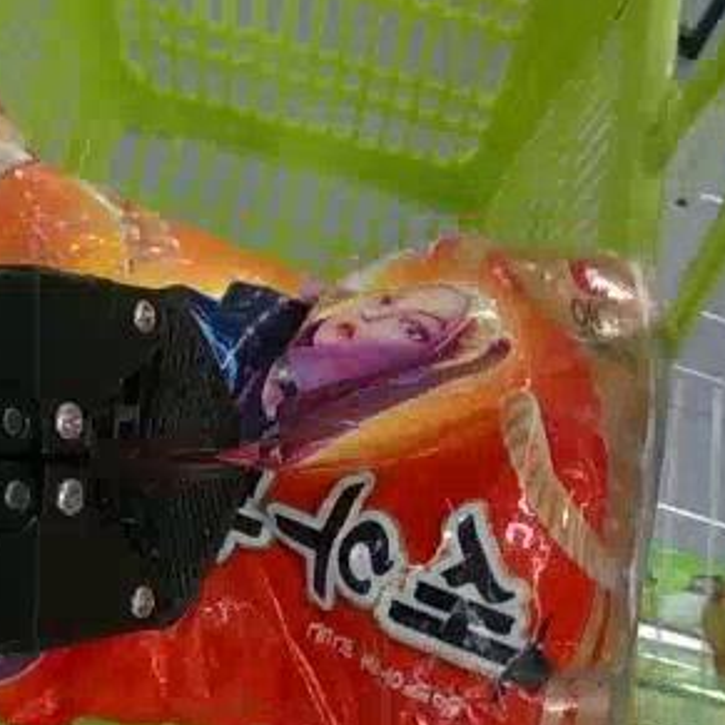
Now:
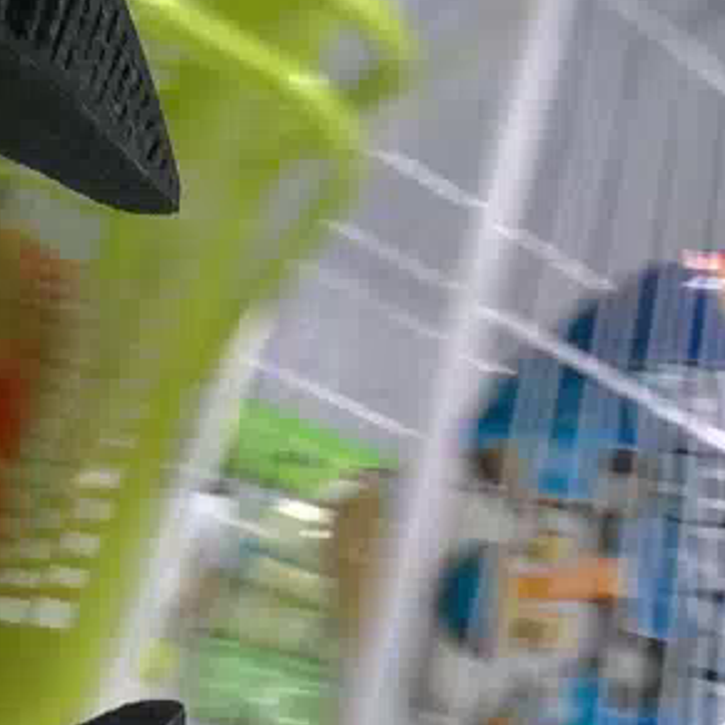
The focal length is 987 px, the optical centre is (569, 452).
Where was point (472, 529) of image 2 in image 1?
out of view
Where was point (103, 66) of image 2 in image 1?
moved
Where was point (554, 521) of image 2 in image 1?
out of view
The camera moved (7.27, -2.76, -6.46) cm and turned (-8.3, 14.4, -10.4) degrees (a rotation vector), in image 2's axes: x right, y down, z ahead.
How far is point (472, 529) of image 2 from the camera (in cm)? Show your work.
Same point in image 1: out of view, so can't triangulate
Depth ≈ 46.9 cm
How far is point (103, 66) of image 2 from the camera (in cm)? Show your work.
Same point in image 1: it moved, so can't triangulate
Depth ≈ 13.0 cm
